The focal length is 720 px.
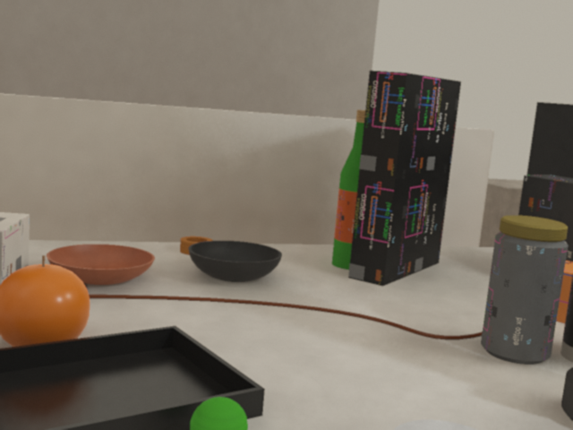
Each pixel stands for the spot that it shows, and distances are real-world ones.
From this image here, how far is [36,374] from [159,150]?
27.98 inches

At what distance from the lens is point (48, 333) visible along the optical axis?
0.619 metres

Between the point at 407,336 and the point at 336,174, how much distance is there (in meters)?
0.626

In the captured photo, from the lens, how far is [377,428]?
21.96 inches

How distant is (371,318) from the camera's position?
2.698 ft

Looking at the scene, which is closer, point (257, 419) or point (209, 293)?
point (257, 419)

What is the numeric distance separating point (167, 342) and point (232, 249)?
0.343 m

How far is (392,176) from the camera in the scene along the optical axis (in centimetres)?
95.2

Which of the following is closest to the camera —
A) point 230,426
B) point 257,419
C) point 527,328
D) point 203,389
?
point 230,426

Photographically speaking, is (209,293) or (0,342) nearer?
(0,342)

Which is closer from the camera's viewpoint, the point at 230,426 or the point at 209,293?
the point at 230,426

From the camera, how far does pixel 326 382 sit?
0.639 metres

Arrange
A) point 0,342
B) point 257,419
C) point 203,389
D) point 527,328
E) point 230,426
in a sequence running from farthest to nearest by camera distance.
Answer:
point 527,328, point 0,342, point 203,389, point 257,419, point 230,426

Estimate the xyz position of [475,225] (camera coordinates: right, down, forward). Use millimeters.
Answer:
(391, 21, 1483)

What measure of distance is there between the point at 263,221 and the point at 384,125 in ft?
1.471

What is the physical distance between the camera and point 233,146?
1.300 meters

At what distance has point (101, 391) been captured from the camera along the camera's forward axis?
574mm

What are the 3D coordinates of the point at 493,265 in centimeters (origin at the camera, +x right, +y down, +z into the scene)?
(21.2, 5.2, 73.5)

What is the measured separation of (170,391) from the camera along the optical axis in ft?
1.918

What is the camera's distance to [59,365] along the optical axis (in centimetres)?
61.9

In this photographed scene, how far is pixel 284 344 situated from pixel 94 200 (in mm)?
636

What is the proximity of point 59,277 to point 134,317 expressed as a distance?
147mm

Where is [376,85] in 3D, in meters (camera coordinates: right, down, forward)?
(0.119, -0.171, 0.952)
